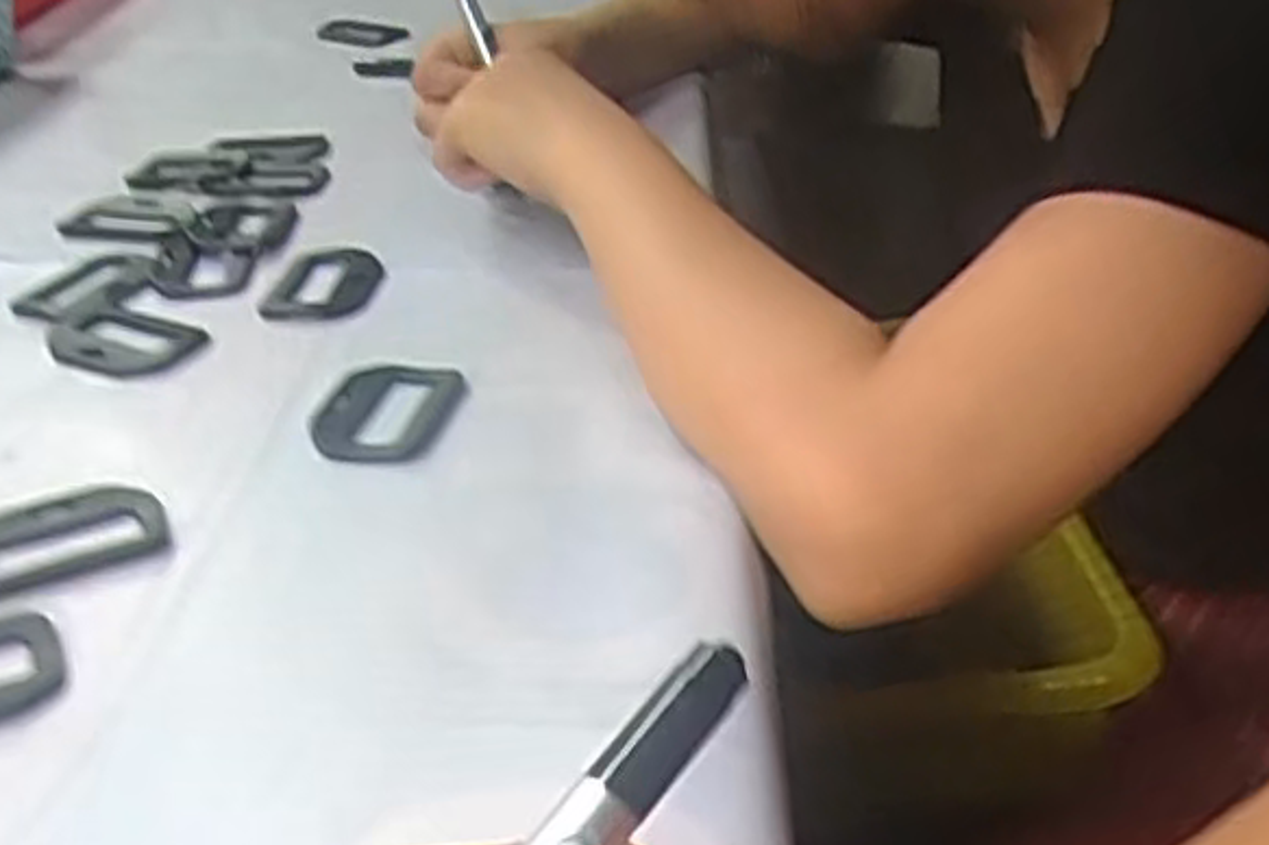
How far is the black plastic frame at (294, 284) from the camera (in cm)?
55.6
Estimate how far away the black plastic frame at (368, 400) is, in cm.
46.8
